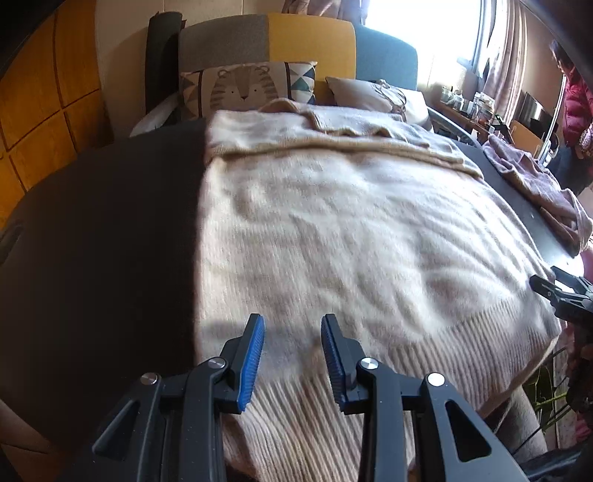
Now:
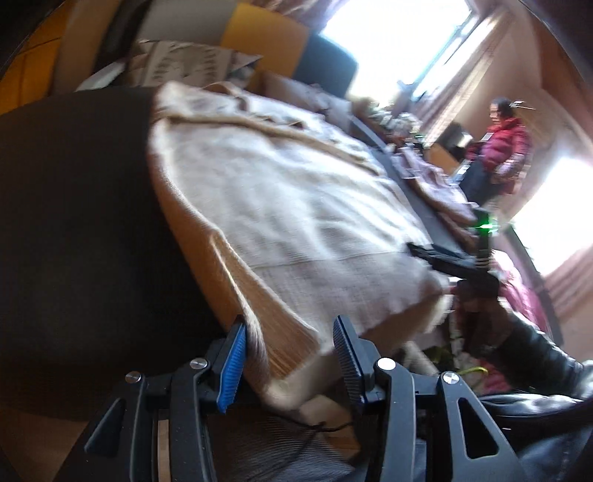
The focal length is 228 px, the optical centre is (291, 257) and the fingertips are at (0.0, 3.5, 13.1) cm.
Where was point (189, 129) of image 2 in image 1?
[250, 165]
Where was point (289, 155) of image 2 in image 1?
[376, 175]
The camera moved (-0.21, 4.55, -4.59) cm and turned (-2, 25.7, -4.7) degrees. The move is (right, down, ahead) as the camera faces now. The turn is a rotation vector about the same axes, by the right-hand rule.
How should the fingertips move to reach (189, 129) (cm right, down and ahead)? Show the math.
Same point in image 1: (250, 165)
Lens distortion: too large to triangulate
Depth by eye ≈ 23.3 cm
Right of the camera ≈ -12.8 cm
Down from the camera ≈ -16.1 cm
Offset = (right, down, depth) − fingertips = (-12.8, -16.1, 23.3) − (0.0, 3.5, 13.1) = (-12.8, -19.6, 10.2) cm
Between the fingers? no
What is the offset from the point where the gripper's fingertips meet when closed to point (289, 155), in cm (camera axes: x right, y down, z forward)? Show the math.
Same point in image 1: (376, 175)
Lens distortion: too large to triangulate
Depth by eye ≈ 30.2 cm
Right of the camera ≈ -0.3 cm
Down from the camera ≈ -14.6 cm
Offset = (right, down, depth) − fingertips = (-0.3, -14.6, 30.2) − (0.0, 3.5, 13.1) = (-0.3, -18.1, 17.1) cm
Between the fingers? no
